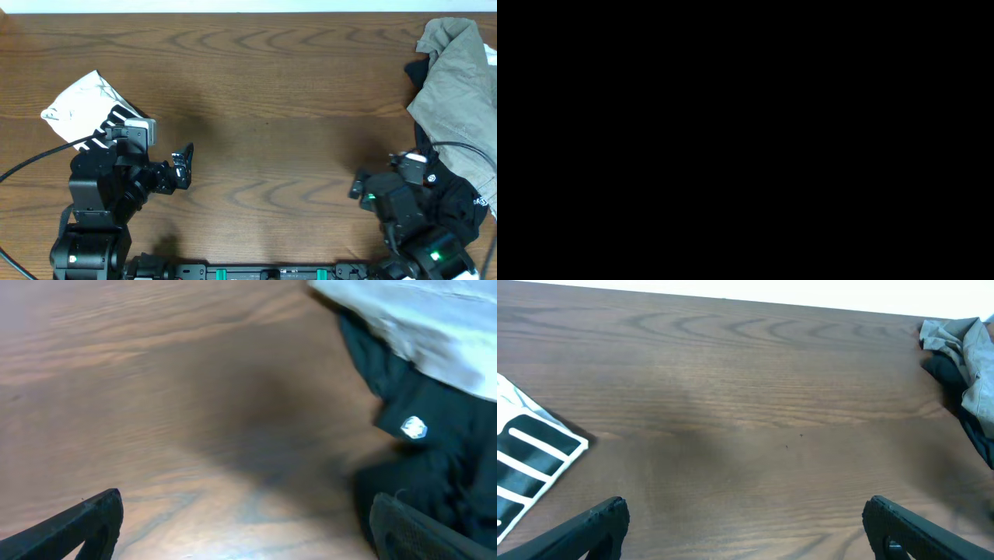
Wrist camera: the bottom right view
How far forward until the jaws are level with the T-shirt located at 529,455, in meters? A rough figure will do. -> 0.17
Where is the T-shirt located at 529,455 left-right relative to the gripper fingers, and how far, in meters? A rough figure will do. Use signs: + is right. -> -0.25
